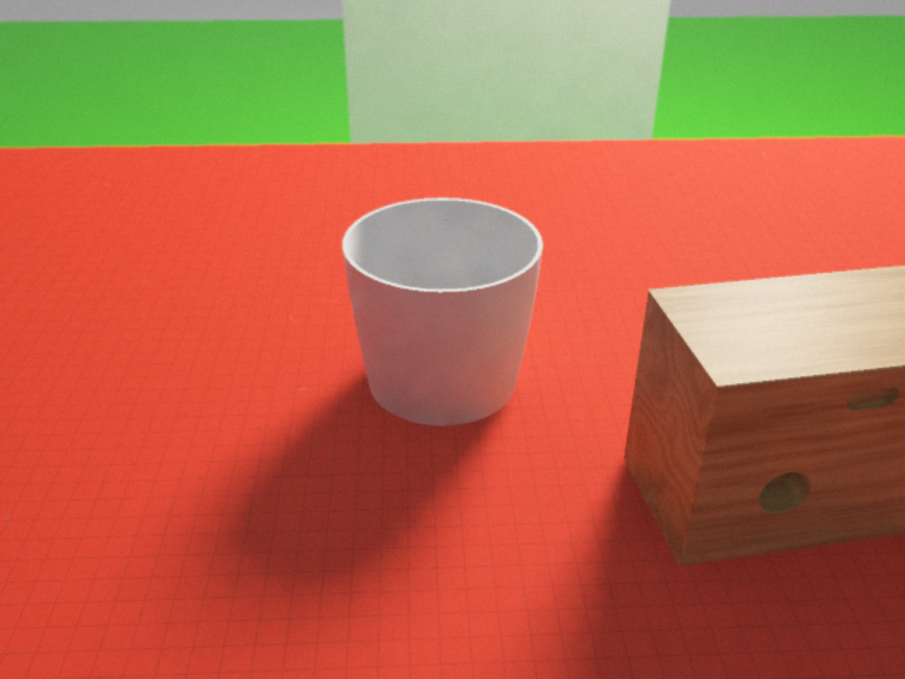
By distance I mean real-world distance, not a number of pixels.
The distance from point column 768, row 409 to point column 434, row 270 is 7.7 inches.
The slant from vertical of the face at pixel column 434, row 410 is 9 degrees.
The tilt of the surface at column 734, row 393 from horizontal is 90 degrees.
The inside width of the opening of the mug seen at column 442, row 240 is 3.3 inches.
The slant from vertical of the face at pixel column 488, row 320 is 4 degrees.
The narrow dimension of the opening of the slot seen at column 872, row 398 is 0.3 inches.
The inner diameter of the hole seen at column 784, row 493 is 0.8 inches.
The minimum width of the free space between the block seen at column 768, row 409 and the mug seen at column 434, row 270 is 2.1 inches.
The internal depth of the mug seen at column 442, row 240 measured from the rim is 2.9 inches.
